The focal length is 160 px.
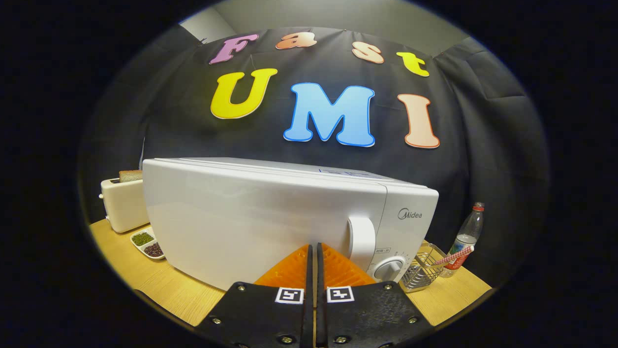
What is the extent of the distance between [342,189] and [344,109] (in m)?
0.543

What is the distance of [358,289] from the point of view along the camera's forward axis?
0.198 ft

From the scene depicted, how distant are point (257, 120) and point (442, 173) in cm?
76.6

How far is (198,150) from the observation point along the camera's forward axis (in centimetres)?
58.0

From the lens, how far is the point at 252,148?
58.5cm

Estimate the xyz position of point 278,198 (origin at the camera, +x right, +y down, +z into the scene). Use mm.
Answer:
(-26, 23, 130)

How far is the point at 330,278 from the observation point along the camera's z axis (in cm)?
8.0

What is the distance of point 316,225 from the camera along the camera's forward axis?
131 mm

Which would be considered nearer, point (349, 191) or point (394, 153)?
point (349, 191)

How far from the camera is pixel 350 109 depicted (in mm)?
565

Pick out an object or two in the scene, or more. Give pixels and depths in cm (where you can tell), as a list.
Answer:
- white boxy microwave oven (252,224): 13.3 cm
- clear plastic bottle (467,239)
- black cloth wall (488,121)
- cream toaster (123,204)
- wire metal basket (423,270)

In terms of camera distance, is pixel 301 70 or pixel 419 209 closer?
pixel 419 209

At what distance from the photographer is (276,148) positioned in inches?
23.01

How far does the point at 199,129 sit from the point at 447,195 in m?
1.087

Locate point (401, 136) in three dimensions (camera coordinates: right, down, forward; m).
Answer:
(0.352, -0.168, 0.530)

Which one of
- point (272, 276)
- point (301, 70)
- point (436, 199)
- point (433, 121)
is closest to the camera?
point (272, 276)

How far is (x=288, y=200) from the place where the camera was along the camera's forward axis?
0.426 feet

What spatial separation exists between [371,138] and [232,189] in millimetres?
545
